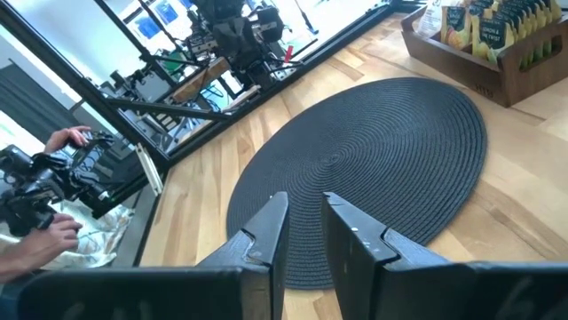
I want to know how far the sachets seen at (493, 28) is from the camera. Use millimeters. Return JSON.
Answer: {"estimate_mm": 310}
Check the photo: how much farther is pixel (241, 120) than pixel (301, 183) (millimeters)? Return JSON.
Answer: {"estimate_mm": 344}
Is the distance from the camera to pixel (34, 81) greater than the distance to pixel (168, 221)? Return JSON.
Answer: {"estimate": true}
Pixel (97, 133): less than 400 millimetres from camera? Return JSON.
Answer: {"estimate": false}
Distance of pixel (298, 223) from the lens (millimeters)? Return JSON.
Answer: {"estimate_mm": 368}
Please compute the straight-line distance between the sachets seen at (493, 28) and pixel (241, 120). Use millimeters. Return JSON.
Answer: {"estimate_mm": 570}
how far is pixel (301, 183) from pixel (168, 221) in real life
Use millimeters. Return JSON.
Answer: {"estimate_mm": 318}
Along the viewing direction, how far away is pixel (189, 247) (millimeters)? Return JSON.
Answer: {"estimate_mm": 472}
